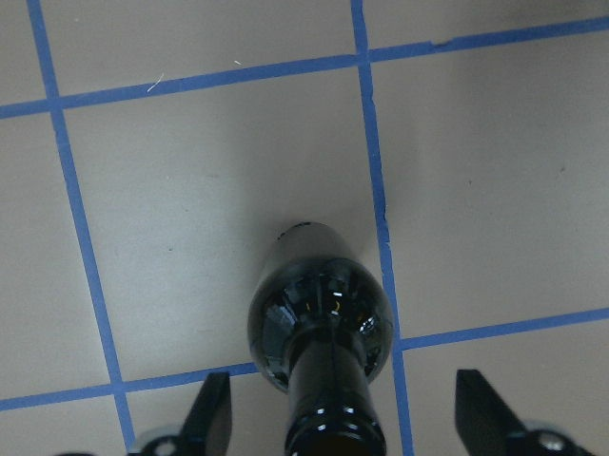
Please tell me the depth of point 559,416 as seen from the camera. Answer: approx. 15.5 in
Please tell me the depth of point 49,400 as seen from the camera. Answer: approx. 14.9 in
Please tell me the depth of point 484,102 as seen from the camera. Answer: approx. 13.7 in
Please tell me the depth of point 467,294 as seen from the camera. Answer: approx. 14.7 in
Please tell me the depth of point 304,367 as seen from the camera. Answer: approx. 6.3 in
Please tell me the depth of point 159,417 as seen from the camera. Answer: approx. 15.1 in
